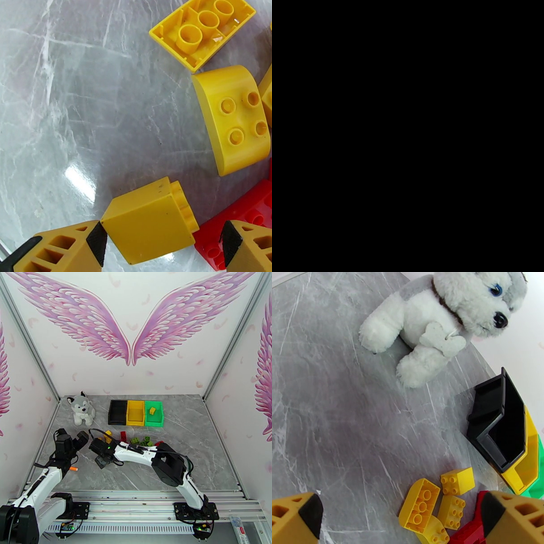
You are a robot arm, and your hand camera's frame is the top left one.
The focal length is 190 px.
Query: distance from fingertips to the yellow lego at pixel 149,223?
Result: Close to 0.6 in.
